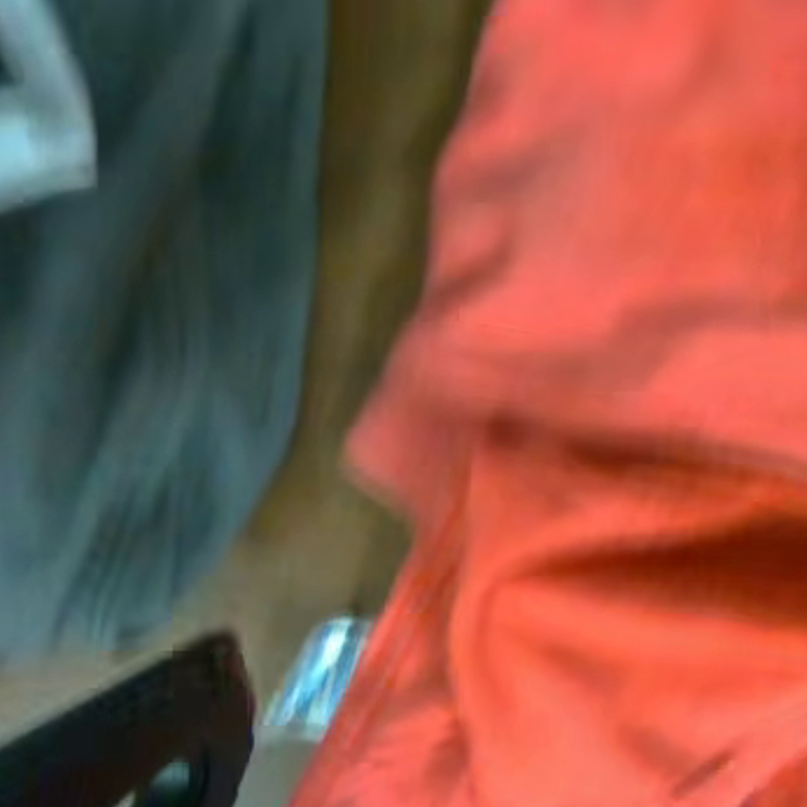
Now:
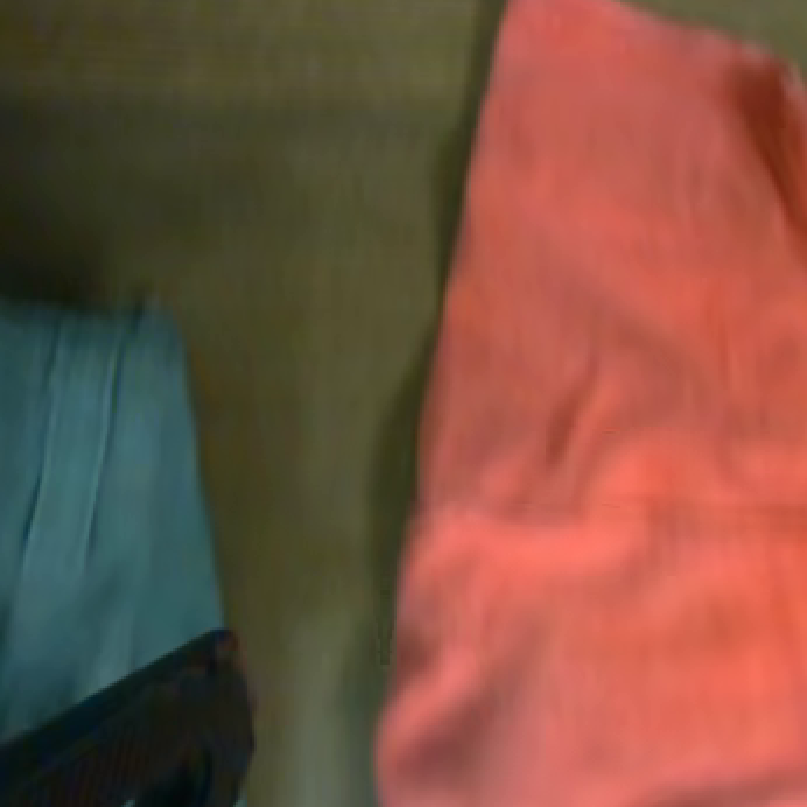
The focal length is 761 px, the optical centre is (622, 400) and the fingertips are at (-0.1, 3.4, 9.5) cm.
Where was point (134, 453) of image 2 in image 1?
out of view
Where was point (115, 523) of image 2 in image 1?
out of view
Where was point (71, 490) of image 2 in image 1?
out of view
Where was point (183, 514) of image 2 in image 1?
out of view
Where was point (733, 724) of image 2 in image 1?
[758, 245]
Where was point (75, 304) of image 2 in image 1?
out of view
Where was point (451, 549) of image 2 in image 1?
[528, 16]
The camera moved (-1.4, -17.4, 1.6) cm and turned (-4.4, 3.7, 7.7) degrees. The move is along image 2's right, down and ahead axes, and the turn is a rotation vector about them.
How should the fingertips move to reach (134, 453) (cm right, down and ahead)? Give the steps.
Match in image 1: out of view, so can't triangulate
Depth by eye ≈ 16.6 cm
Right of the camera ≈ -10.8 cm
Down from the camera ≈ 1.2 cm
From the fingertips = (right, down, depth) − fingertips = (-10.8, 1.2, 16.6) − (-0.1, 3.4, 9.5) = (-10.7, -2.2, 7.1) cm
Between the fingers? no
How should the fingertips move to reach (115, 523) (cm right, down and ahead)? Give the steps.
Match in image 1: out of view, so can't triangulate
Depth by eye ≈ 16.5 cm
Right of the camera ≈ -11.2 cm
Down from the camera ≈ 2.7 cm
From the fingertips = (right, down, depth) − fingertips = (-11.2, 2.7, 16.5) − (-0.1, 3.4, 9.5) = (-11.1, -0.7, 7.0) cm
Between the fingers? no
